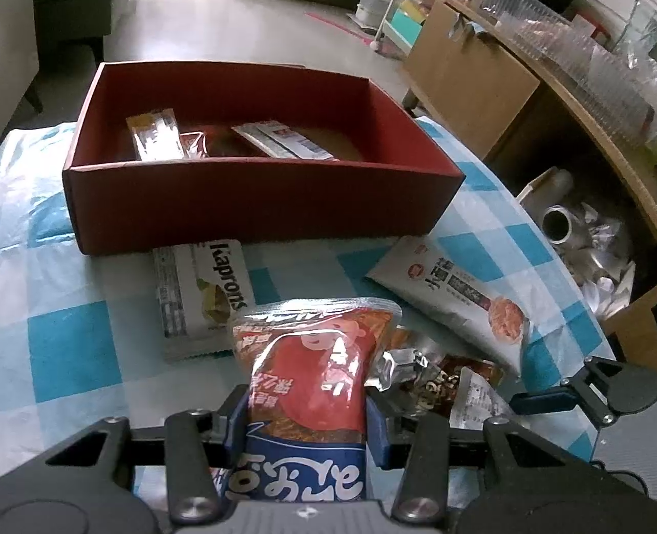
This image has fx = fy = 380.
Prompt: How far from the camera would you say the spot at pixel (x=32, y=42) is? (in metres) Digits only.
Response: 0.483

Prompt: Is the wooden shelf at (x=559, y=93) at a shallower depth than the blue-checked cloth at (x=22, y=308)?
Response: No.

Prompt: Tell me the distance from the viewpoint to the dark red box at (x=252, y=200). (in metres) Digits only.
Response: 0.235

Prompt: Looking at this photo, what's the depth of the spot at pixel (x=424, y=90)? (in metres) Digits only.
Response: 0.852

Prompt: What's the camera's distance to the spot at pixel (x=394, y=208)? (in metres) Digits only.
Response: 0.290

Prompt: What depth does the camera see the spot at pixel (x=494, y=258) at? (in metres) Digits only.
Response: 0.352

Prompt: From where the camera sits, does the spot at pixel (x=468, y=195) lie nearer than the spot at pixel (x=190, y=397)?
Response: No.

